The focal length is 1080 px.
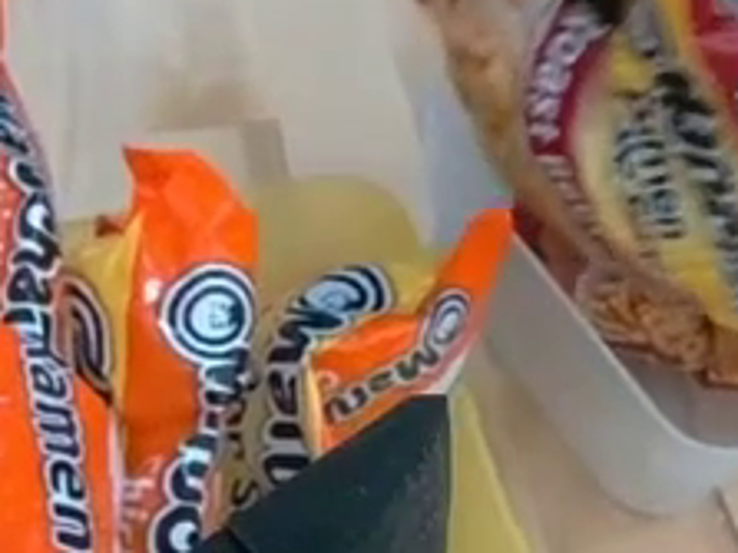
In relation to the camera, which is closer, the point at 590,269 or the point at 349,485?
the point at 349,485

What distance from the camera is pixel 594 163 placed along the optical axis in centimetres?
23.9

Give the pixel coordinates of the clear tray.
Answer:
(627,395)

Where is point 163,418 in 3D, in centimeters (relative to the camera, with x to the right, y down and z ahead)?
(-2.9, 2.1, 16.6)

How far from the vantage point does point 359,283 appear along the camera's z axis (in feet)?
0.71

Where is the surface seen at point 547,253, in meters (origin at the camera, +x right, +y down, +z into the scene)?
(0.045, -0.006, 0.268)

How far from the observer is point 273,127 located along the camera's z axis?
36.0 centimetres

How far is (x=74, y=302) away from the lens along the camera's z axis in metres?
0.17

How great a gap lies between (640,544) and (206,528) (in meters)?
0.16

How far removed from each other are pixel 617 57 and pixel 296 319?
3.45 inches

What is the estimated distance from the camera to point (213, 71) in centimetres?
37.2

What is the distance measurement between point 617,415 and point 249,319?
12.5cm

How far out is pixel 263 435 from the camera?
0.665 ft

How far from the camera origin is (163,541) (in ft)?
0.53

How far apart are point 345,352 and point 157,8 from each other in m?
0.22

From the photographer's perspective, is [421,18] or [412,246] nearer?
[412,246]

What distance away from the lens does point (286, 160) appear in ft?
1.16
